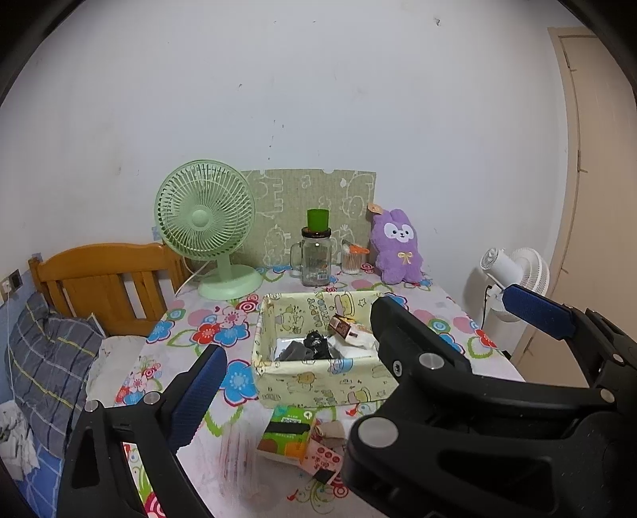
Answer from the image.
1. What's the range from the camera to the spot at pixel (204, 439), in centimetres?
24.0 cm
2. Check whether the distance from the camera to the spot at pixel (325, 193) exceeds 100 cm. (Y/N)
N
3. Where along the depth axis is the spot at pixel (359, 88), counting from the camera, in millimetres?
524 mm
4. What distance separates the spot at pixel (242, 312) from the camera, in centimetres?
50.4 cm
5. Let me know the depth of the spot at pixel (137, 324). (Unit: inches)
28.0 in
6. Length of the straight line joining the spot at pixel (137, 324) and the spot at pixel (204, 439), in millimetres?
709 mm
